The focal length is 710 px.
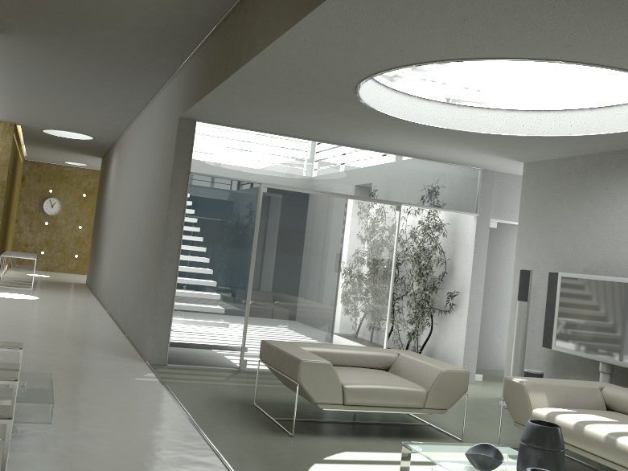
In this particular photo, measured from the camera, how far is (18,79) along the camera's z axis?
9470 mm

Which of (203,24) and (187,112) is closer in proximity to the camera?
(203,24)

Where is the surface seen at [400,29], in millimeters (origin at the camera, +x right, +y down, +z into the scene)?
(500, -1191, 4107)

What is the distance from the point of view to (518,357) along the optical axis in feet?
25.2

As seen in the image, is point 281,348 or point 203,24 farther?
point 203,24

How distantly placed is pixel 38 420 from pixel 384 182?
5372 millimetres

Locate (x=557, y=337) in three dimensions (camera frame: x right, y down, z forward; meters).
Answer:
(2.40, 1.00, 7.23)

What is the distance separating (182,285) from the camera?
25.5 ft

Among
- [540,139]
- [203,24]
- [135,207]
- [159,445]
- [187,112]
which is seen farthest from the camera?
[135,207]

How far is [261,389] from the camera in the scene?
7013 mm

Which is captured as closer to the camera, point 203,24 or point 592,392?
point 592,392

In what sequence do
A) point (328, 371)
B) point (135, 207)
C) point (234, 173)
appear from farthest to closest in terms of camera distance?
point (135, 207), point (234, 173), point (328, 371)

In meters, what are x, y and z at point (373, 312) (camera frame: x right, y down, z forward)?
(0.70, 0.91, 8.57)

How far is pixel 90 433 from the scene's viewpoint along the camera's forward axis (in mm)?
4749

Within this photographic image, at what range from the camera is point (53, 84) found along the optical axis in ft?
31.5

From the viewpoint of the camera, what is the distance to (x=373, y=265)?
8.57 m

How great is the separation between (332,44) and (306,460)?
8.93ft

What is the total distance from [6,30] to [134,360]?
373 centimetres

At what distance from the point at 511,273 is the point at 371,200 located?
236cm

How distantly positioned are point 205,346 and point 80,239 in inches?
596

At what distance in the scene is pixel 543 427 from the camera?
4291 millimetres

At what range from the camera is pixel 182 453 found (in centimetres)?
457

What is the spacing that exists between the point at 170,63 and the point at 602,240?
4868mm
